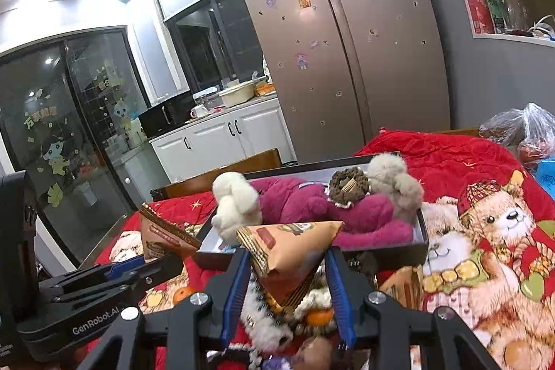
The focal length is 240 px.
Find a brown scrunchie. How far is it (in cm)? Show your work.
Pixel: (349, 185)
Edge pixels: (328, 191), (368, 181)
Size in the image = sqrt((368 - 328)**2 + (191 - 181)**2) = 41 px
Actual size ~ 5.3 cm
Distance = focal length * actual size / size in the image = 240 * 5.3 / 41 = 31.0 cm
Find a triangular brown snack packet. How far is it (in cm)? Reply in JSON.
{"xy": [287, 252], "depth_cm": 10.3}
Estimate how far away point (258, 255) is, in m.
0.109
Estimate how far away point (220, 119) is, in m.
1.701
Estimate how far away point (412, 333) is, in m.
0.062
